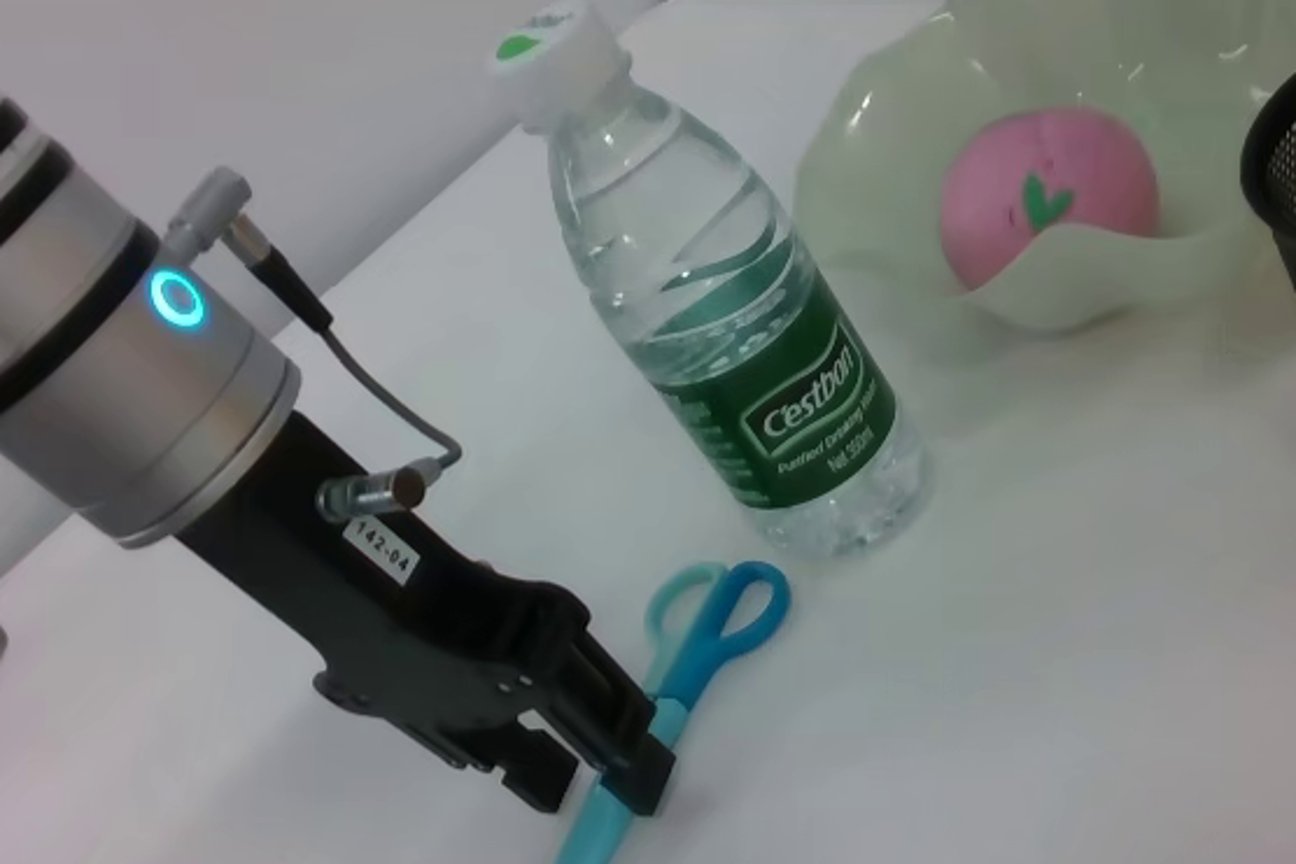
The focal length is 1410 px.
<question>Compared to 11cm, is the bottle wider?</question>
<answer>no</answer>
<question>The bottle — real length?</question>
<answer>approx. 17.9cm</answer>
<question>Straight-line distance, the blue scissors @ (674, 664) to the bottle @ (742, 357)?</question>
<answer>approx. 10.5cm</answer>
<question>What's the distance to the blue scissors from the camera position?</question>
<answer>approx. 42.4cm</answer>
